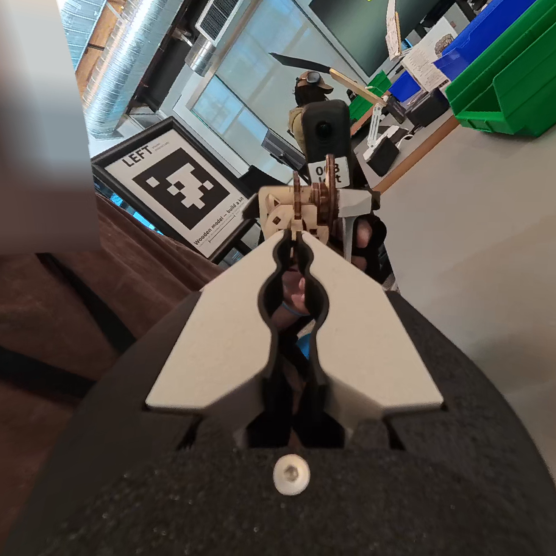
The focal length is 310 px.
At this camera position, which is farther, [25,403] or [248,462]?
[25,403]

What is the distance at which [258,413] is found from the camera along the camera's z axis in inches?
3.09

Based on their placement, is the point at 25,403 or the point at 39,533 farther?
the point at 25,403

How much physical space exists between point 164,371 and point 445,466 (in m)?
0.06

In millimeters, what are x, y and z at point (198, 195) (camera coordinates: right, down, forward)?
(-177, -187, 692)

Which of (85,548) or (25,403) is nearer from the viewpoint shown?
(85,548)

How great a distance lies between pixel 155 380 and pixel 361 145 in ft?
6.03

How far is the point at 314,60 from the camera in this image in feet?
14.59

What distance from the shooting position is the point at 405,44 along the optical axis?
3.85m

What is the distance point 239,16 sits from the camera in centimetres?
377.2

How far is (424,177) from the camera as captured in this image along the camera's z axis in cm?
60.0

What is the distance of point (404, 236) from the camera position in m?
0.49

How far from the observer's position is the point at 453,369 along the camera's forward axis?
7.0cm

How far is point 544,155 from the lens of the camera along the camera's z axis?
0.34m

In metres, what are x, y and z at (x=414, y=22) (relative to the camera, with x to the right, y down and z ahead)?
(1.394, -2.595, 2.902)

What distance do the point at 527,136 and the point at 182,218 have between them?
2.000 feet

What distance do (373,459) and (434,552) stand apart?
1.3cm

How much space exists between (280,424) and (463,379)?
0.23m

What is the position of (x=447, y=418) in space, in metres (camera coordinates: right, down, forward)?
(0.034, 0.028, 0.061)

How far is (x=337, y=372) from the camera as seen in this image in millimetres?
71

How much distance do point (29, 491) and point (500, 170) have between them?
1.827 feet
